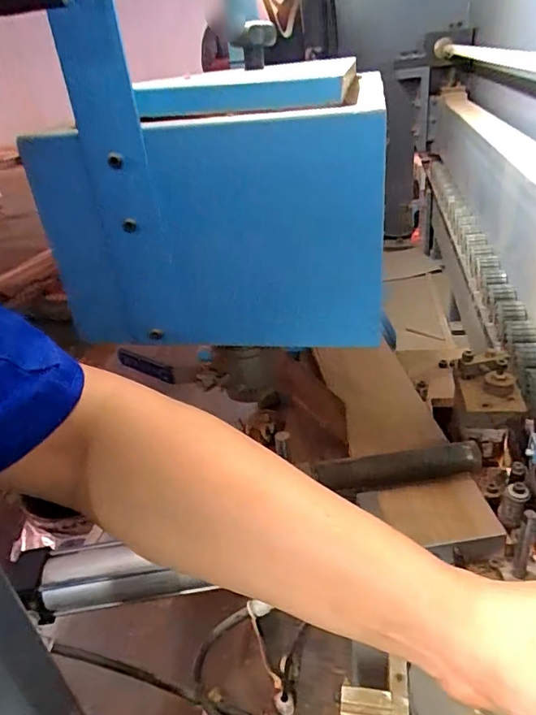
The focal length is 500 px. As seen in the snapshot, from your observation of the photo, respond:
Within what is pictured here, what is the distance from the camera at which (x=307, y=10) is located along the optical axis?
125.1 cm

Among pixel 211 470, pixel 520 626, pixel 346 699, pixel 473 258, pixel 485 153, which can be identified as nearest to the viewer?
pixel 520 626

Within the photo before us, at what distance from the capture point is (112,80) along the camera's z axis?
35.6 cm

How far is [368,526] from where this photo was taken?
27.9 cm

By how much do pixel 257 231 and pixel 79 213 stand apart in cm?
15.0

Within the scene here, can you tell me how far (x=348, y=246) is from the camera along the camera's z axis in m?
0.386

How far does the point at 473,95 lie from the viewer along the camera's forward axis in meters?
1.214

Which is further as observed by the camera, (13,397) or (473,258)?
(473,258)

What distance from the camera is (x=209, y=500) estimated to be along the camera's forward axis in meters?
0.287

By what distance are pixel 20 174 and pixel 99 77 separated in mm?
327

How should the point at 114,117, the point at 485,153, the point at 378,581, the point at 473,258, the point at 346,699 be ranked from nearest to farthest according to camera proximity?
the point at 378,581 → the point at 114,117 → the point at 346,699 → the point at 485,153 → the point at 473,258

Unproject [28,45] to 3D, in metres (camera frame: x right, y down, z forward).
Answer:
(-0.244, -0.318, 0.513)

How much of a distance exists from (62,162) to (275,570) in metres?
0.344

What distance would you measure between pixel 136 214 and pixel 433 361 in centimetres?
49.0

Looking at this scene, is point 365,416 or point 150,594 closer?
point 150,594

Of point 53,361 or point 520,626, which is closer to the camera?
point 520,626

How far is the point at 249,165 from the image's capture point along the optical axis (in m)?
0.368

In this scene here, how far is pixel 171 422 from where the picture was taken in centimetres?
30.9

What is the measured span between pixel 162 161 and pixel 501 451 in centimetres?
45.8

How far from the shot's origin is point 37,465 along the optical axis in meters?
0.308

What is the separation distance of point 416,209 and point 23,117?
125.2 centimetres

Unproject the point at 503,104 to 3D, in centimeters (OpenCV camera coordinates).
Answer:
(49.1, -52.7, 104.9)

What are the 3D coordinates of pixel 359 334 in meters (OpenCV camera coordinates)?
(0.076, -0.019, 0.420)
